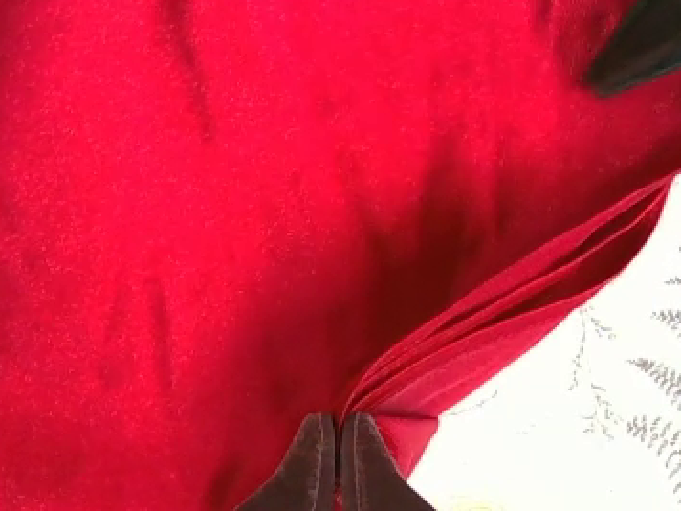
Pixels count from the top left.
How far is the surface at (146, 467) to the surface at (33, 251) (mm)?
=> around 67 mm
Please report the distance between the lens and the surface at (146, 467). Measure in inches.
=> around 8.1 in
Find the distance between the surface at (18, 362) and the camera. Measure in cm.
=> around 19.9 cm
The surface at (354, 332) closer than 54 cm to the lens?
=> yep
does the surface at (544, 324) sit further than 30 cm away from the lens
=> nope
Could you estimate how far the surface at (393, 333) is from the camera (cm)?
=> around 21.7 cm
